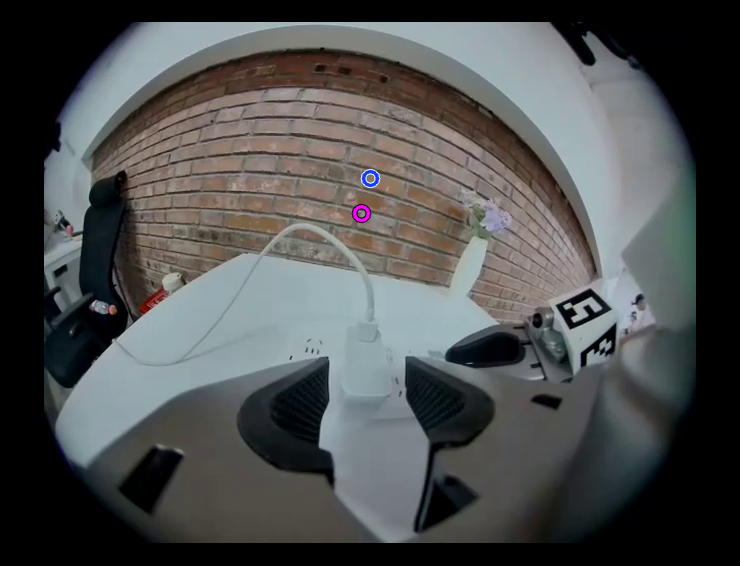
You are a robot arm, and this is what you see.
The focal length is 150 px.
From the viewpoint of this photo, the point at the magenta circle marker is 42.5 centimetres away.
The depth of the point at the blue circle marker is 38.6 centimetres.
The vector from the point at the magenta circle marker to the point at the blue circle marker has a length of 10.6 centimetres.
